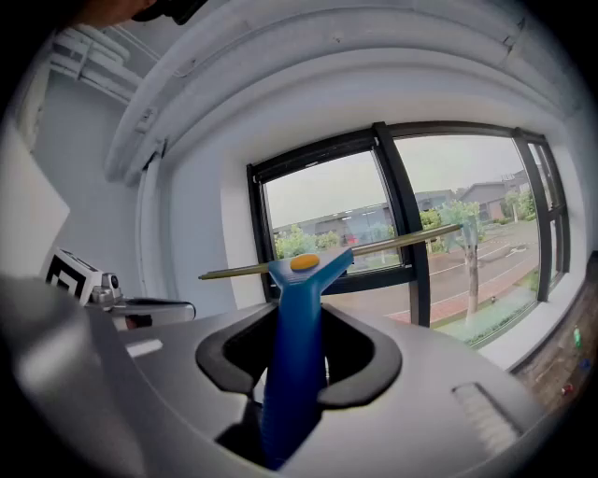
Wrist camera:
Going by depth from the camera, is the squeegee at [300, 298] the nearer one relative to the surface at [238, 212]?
Yep
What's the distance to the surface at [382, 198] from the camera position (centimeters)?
77.2 cm
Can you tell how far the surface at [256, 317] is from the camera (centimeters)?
7.2 cm
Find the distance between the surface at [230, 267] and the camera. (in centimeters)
63.7 cm
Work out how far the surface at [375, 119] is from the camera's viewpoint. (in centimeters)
65.0 cm
